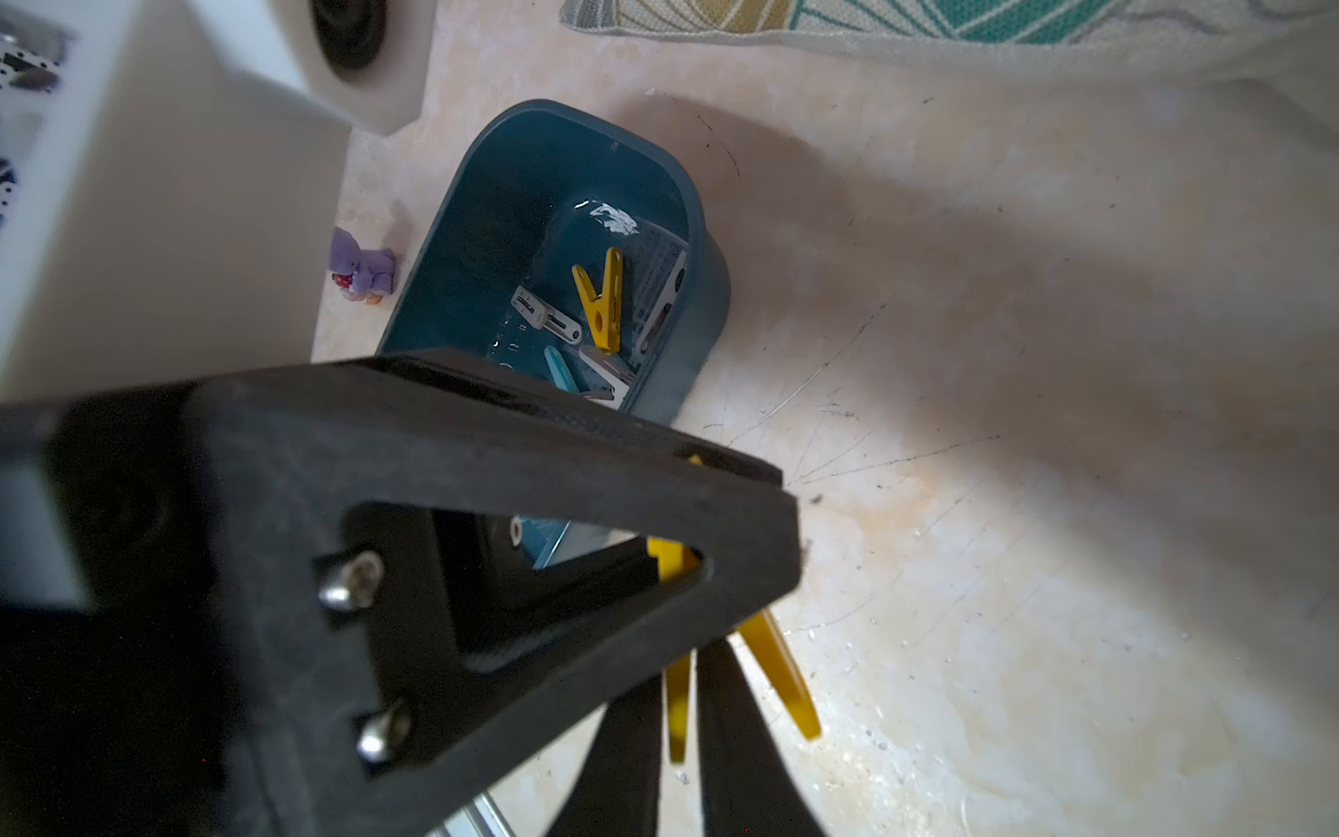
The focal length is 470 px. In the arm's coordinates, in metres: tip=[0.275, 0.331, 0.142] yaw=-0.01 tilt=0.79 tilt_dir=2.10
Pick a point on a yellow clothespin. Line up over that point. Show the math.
Yellow clothespin: at (602, 306)
Going straight down, the gripper lands at: (696, 684)
Gap right in the picture ≈ -0.104 m
Gap up in the picture ≈ 0.134 m
Picture right, in the arm's axes = (cos(yaw), sin(yaw)) = (cos(-0.01), sin(-0.01)) = (1.000, -0.010)
Picture up, in the arm's axes = (-sin(yaw), cos(yaw)) = (0.010, 1.000)
Move = gap right × picture right + gap up × picture up = -0.104 × (1.000, -0.010) + 0.134 × (0.010, 1.000) = (-0.103, 0.135) m
Target = tip + move = (0.275, 0.331) + (-0.103, 0.135) = (0.172, 0.466) m
Distance to move = √((-0.103)² + 0.135²) = 0.170 m
Lined up already (within 0.02 m)? 0.170 ≥ 0.02, so no
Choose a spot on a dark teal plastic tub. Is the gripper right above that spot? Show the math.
Dark teal plastic tub: at (555, 176)
Going straight down, the gripper lands at: (696, 684)
Gap right in the picture ≈ -0.130 m
Gap up in the picture ≈ 0.209 m
Picture right, in the arm's axes = (cos(yaw), sin(yaw)) = (cos(-0.01), sin(-0.01)) = (1.000, -0.010)
Picture up, in the arm's axes = (-sin(yaw), cos(yaw)) = (0.010, 1.000)
Move = gap right × picture right + gap up × picture up = -0.130 × (1.000, -0.010) + 0.209 × (0.010, 1.000) = (-0.128, 0.210) m
Target = tip + move = (0.275, 0.331) + (-0.128, 0.210) = (0.147, 0.541) m
Distance to move = √((-0.128)² + 0.210²) = 0.246 m
Lined up (within 0.02 m)? 0.246 ≥ 0.02, so no
